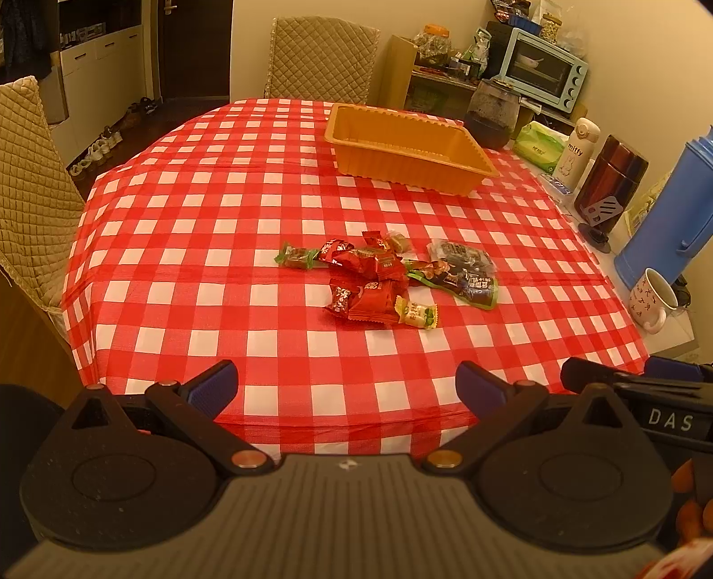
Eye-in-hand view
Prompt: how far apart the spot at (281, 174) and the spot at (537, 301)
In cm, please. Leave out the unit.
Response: 40.4

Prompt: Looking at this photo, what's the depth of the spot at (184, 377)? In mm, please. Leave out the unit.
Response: 253

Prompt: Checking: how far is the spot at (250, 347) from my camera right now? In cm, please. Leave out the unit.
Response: 28.6

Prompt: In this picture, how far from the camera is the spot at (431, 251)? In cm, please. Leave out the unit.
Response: 39.8

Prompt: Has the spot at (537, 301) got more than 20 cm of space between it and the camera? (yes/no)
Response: yes

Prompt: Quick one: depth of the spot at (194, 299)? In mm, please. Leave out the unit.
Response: 306

